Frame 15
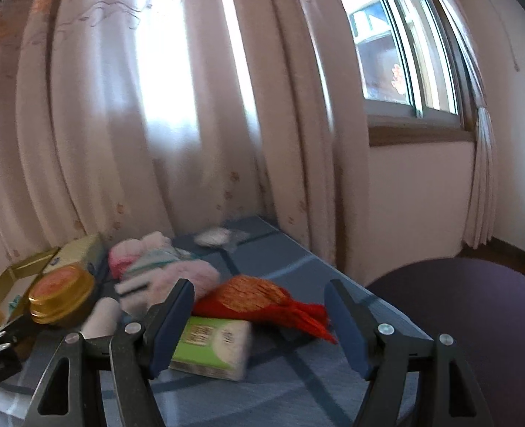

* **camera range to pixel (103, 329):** 0.161 meters.
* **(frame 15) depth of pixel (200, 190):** 0.418 meters.
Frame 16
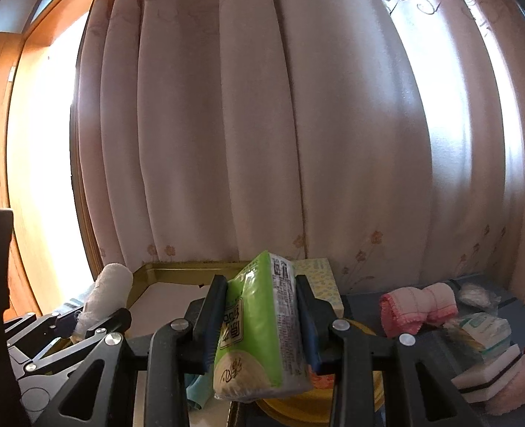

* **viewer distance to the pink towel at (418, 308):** 0.187 meters.
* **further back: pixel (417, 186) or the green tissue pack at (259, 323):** Pixel (417, 186).
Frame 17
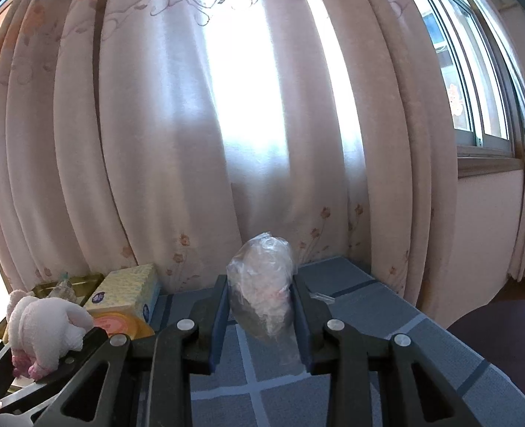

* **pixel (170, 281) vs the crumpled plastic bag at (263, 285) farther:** Pixel (170, 281).
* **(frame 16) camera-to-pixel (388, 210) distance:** 0.273 meters.
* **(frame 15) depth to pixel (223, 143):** 0.394 meters.
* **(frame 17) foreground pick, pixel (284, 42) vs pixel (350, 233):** Pixel (284, 42).
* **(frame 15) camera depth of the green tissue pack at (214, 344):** 0.144 meters.
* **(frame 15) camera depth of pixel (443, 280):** 0.348 meters.
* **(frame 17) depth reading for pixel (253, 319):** 0.099 meters.
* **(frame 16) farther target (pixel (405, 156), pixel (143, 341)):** Pixel (405, 156).
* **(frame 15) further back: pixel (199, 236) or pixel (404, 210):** Pixel (404, 210).
